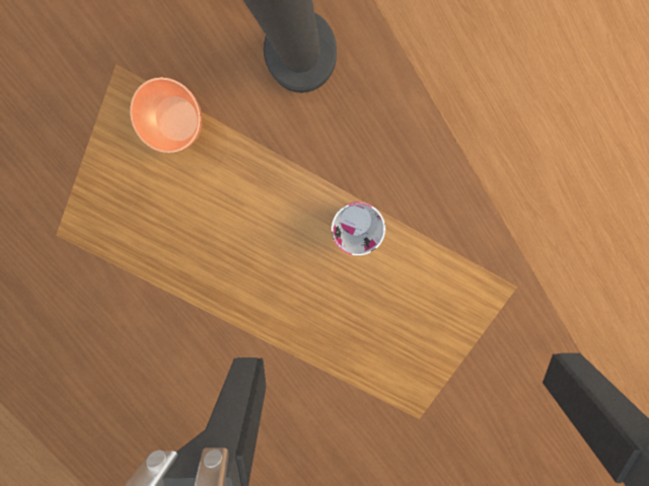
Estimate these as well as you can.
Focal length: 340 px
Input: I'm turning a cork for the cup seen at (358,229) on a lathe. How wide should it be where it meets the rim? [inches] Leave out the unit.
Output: 2.5
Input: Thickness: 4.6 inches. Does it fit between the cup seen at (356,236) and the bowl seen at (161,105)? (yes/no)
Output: Yes.
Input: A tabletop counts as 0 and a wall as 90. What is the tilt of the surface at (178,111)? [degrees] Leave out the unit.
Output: 0
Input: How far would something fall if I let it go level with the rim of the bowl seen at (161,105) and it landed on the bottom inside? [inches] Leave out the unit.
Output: 1.2
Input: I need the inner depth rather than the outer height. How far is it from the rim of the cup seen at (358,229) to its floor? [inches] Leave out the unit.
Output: 2.5
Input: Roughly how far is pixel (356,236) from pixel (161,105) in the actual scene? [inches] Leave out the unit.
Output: 12.3
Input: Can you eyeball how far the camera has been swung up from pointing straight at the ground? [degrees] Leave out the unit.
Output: 14
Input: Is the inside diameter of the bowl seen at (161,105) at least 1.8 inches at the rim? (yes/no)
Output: Yes.
